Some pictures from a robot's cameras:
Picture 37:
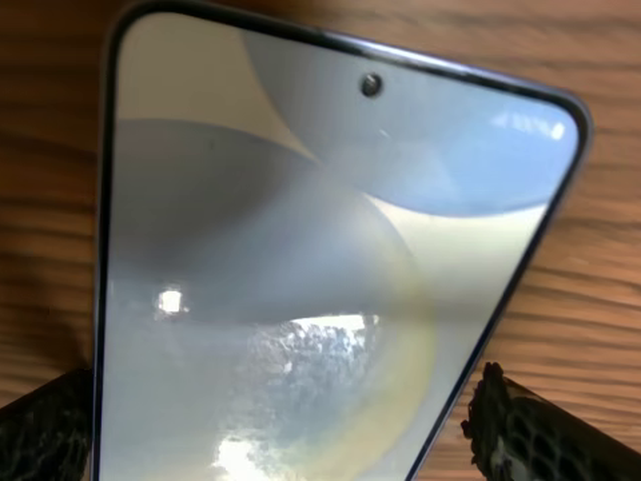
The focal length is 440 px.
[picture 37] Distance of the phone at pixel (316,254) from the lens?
8.1 cm
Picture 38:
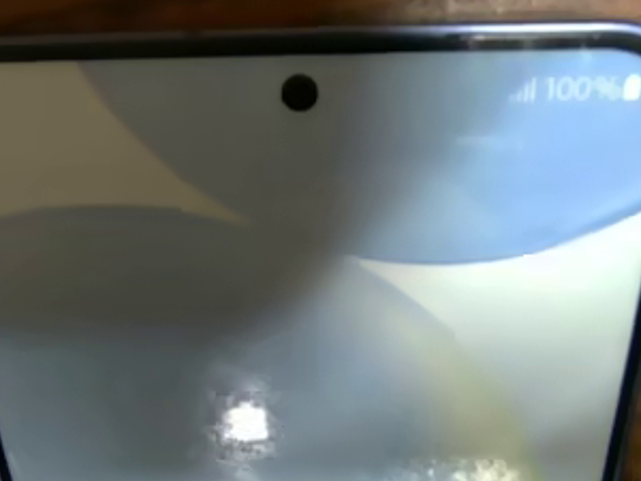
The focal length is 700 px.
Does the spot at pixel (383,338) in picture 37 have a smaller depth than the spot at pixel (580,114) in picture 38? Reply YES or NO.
NO
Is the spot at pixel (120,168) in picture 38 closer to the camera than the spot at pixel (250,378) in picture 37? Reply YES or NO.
YES
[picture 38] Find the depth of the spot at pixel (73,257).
7.4 cm
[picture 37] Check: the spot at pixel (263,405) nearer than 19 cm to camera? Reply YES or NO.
YES
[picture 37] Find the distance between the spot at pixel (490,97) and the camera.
7.4 cm
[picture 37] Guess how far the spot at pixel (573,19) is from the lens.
7.2 cm
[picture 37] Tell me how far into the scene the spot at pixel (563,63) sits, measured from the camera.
7.5 cm
